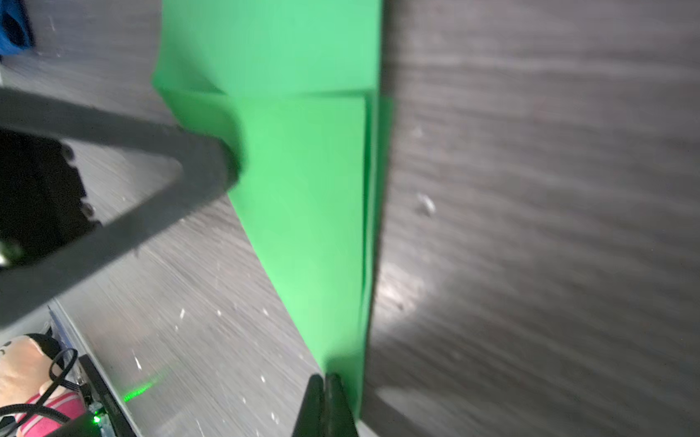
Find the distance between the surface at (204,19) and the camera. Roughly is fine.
About 8 cm.
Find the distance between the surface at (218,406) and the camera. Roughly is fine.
About 15 cm.
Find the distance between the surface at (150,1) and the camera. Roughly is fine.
About 10 cm.
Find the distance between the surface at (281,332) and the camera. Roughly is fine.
About 10 cm.
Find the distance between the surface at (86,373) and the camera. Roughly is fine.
About 32 cm.
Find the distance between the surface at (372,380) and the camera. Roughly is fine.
About 9 cm.
